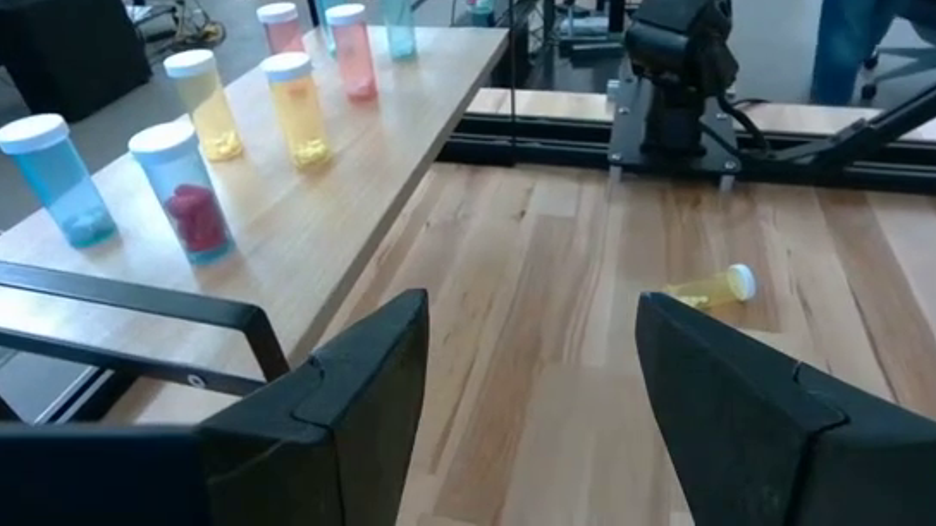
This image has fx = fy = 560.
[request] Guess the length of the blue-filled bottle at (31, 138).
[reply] It comes to about 0.063 m.
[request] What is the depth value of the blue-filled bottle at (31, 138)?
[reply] It's roughly 0.241 m from the lens.
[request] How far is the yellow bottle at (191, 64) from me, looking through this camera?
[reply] That's 0.306 m.
